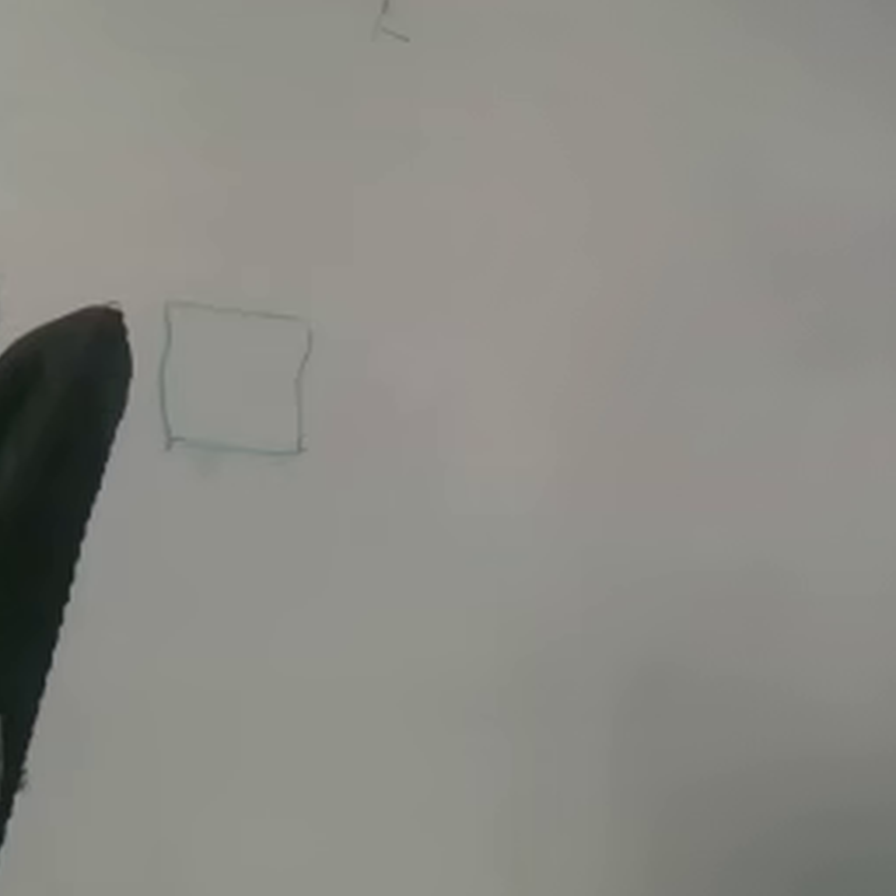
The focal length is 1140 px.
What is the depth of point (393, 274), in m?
0.396
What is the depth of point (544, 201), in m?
0.403
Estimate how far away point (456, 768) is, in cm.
38.4
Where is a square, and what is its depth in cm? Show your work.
Pixel: (236, 351)
Opposite edges: (159, 372), (302, 384)
Span in pixels = √((302 - 159)² + (384 - 372)²) = 144 px
Real span ≈ 4.9 cm
Depth = focal length · real span / span in pixels = 1140 · 4.9 / 144 = 38.8 cm
